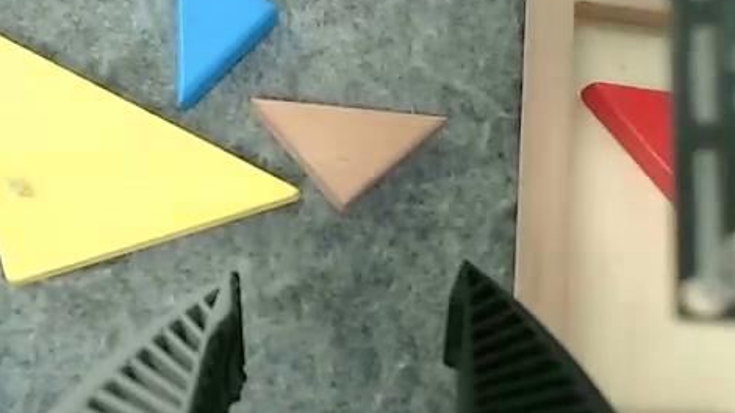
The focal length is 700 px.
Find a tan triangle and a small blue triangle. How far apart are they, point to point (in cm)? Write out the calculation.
Tan triangle: pixel (347, 144), depth ≈ 16.1 cm
Small blue triangle: pixel (216, 14), depth ≈ 16.4 cm
Gap in the image plane ≈ 4.3 cm
Depth gap = 16.4 − 16.1 = 0.3 cm
Distance = √(gap in the image plane² + depth gap²) = √(4.3² + 0.3²) = 4.3 cm
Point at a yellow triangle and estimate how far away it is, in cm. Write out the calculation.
Location: (91, 161)
Edge pixels: (27, 282), (121, 98)
Span in the image = √((121 − 27)² + (282 − 98)²) = 207 px
Real span ≈ 4.5 cm
Distance = focal length × real span ÷ span in the image = 700 × 4.5 ÷ 207 = 15.2 cm
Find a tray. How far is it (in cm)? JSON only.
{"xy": [551, 219], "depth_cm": 16.1}
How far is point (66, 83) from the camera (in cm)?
16.0
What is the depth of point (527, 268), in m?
0.159
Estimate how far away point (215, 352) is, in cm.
10.8
